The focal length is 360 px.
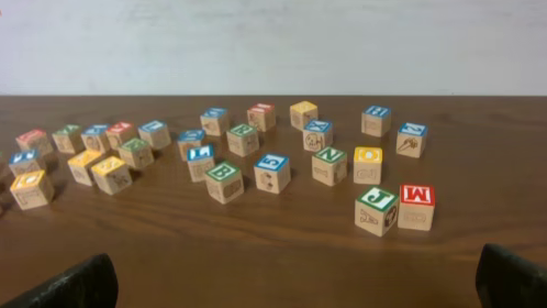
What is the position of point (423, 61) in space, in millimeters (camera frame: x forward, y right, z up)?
(557, 240, 148)

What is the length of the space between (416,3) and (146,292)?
0.51m

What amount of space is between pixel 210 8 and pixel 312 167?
336 mm

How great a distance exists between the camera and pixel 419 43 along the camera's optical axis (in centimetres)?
54.4

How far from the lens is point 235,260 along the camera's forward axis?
32.2 cm

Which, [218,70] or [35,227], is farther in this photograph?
[218,70]

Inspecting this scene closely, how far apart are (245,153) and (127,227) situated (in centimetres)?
16.6

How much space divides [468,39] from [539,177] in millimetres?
251

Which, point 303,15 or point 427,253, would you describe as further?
point 303,15

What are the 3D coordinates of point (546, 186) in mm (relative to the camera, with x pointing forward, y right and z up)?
(361, 289, -34)

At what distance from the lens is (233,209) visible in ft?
1.26

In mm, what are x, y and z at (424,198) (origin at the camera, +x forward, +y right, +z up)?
(317, 137, -40)

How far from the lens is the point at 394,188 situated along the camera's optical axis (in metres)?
0.38

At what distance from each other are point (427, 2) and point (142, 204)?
480 mm

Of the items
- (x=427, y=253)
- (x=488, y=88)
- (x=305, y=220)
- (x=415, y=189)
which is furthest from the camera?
(x=488, y=88)

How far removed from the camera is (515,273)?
77mm

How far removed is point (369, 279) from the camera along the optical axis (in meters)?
0.29

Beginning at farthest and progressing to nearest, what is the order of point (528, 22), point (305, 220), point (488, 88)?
1. point (488, 88)
2. point (528, 22)
3. point (305, 220)

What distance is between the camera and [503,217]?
330 mm

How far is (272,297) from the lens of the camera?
0.28 metres

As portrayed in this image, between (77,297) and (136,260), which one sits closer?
(77,297)

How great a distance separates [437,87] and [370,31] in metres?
0.15

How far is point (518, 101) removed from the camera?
1.731 feet
